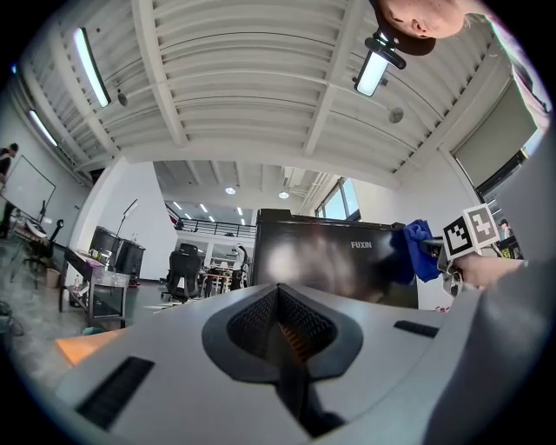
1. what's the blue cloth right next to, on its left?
the big shiny black appliance
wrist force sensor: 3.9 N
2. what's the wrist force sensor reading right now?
3.9 N
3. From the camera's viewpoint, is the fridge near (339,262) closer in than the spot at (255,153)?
yes
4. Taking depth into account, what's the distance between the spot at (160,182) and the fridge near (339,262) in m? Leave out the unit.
7.12
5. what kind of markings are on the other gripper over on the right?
it has black and white square marker patterns, like fiducial tags.
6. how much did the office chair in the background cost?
can't tell what the chair cost just from a photo.
